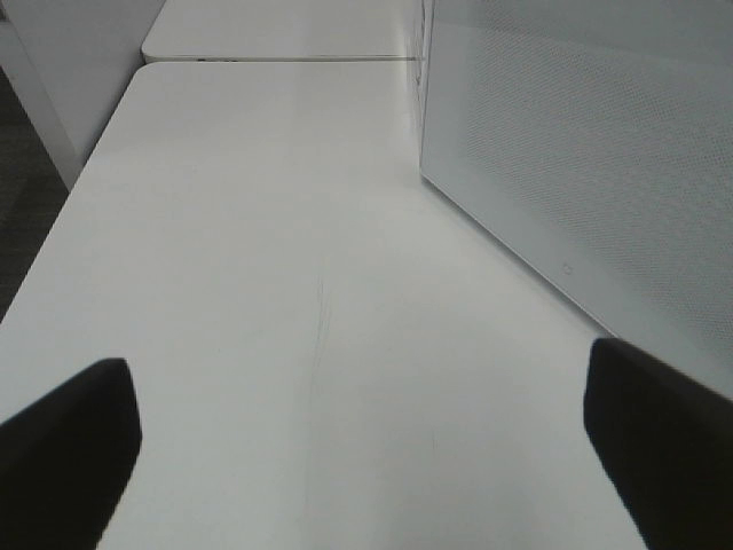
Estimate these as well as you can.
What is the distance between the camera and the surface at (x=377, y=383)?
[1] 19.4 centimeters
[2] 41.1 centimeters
[2]
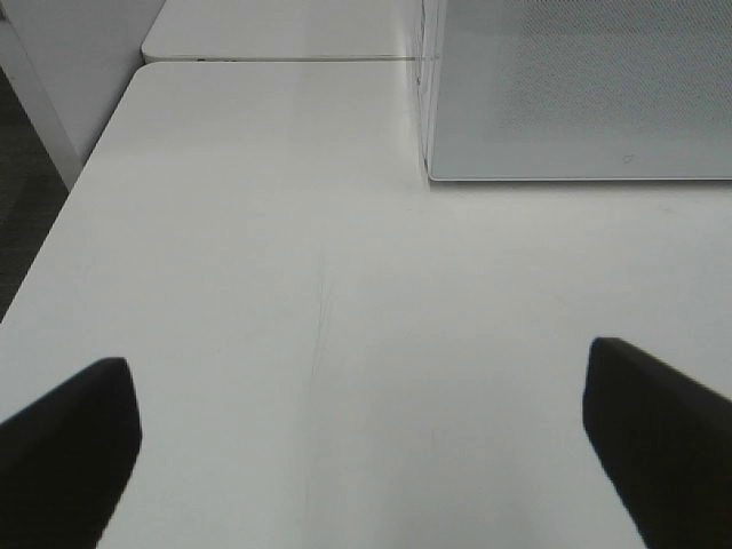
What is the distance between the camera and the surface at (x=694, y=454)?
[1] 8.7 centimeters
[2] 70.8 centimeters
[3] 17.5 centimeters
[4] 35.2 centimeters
[1]
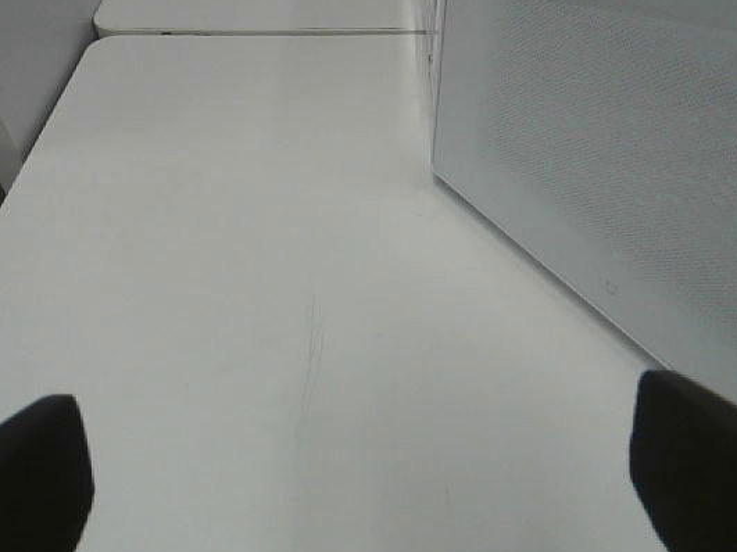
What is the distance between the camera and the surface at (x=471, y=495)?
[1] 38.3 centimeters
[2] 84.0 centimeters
[1]
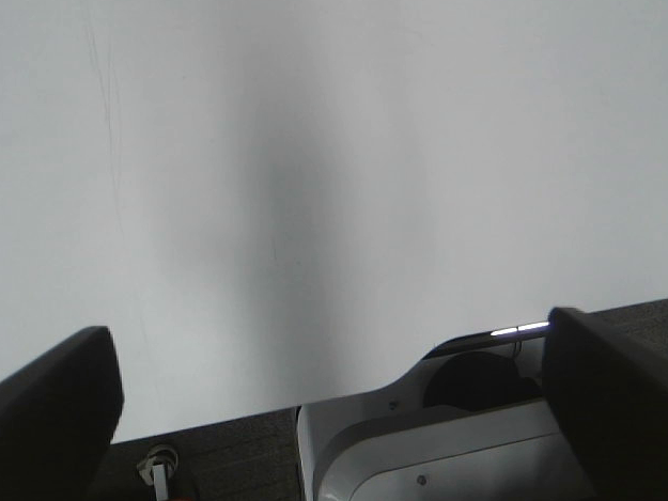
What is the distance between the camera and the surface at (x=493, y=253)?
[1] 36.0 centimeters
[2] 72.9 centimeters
[1]
